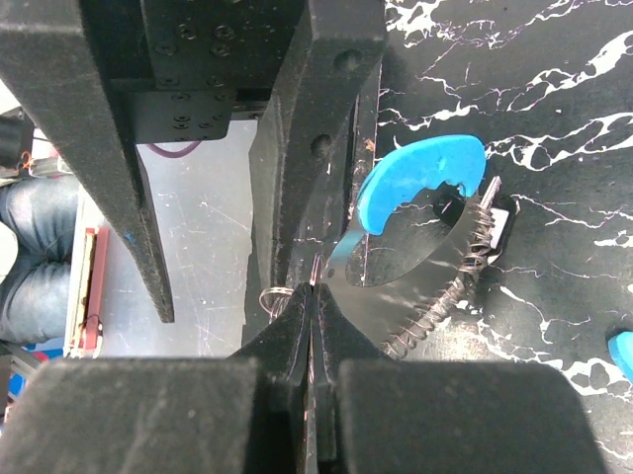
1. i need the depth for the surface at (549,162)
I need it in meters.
0.279 m.
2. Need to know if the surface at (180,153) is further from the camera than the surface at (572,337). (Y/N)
Y.
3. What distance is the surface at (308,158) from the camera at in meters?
0.130 m.
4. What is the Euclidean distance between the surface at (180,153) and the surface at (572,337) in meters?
0.497 m.
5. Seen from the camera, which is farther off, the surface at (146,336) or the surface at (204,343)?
The surface at (146,336).
